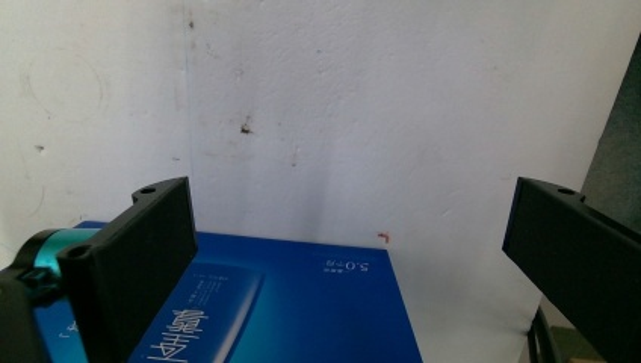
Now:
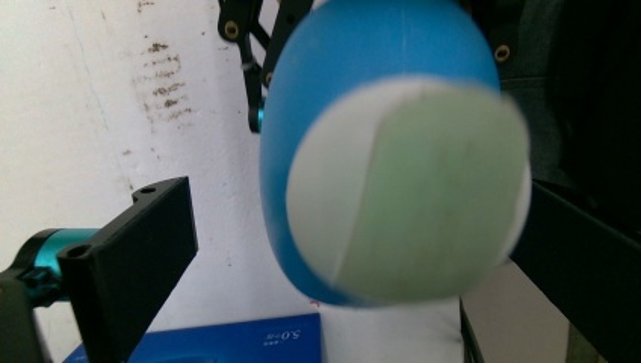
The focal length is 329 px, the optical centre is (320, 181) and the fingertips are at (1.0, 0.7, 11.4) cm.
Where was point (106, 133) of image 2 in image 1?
out of view
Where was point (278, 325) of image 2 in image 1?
[342, 254]
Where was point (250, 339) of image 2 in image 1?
[307, 261]
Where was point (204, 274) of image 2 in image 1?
[262, 170]
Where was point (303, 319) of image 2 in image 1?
[371, 253]
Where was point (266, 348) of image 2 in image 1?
[327, 275]
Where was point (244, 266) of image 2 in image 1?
[311, 170]
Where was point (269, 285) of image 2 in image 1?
[337, 202]
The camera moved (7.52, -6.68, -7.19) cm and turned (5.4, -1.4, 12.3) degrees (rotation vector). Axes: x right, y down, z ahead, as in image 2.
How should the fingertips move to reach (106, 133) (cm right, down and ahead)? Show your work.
Same point in image 1: out of view, so can't triangulate
Depth by eye ~ 28.6 cm
Right of the camera ~ -18.8 cm
Down from the camera ~ -4.2 cm
Offset = (right, down, depth) - fingertips = (-18.8, -4.2, 28.6) - (1.0, 0.7, 11.4) = (-19.8, -4.9, 17.2) cm
If I closed now, would that point be between the fingertips? no
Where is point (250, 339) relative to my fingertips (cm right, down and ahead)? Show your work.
Same point in image 1: (307, 261)
Lens distortion: small
With the camera's turn undone = (307, 261) rotated by (-5.4, 1.4, -12.3) degrees = (336, 295)
Disparity in x = 336 - 250 = 86 px
Pixels from centre = 336 - 320 = 16 px
Depth = (focal length * move right - pixels from centre * move ahead) / disparity = (329 * 7.52 - 16 * (-7.19)) / 86 = (2474.08 - (-115.04)) / 86 = 2589.12 / 86 = 30.1 cm
Right of the camera = (x - centre x) * depth / focal length = (250 - 320) * 30.1 / 329 = -6.4 cm
Down from the camera = (y - centre y) * depth / focal length = (339 - 181) * 30.1 / 329 = 14.5 cm
Offset = (right, down, depth) - fingertips = (-6.4, 14.5, 30.1) - (1.0, 0.7, 11.4) = (-7.4, 13.8, 18.7) cm
If I closed now, would that point be between the fingertips? no
